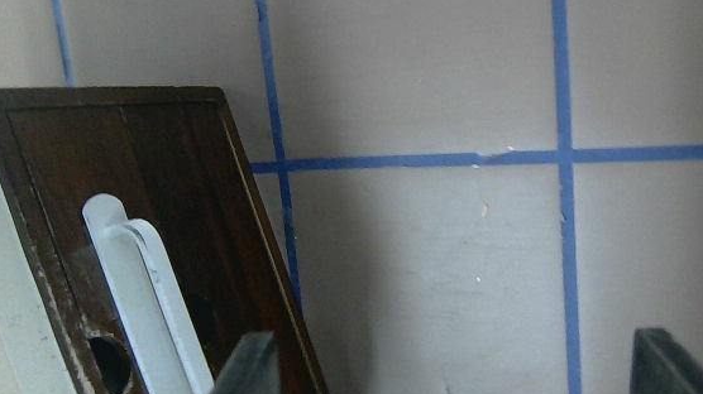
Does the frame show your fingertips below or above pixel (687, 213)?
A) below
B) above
A) below
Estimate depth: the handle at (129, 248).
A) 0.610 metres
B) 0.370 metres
B) 0.370 metres
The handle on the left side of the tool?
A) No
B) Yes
B) Yes
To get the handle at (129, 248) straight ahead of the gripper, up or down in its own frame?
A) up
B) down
B) down
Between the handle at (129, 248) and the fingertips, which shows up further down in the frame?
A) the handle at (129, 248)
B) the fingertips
B) the fingertips
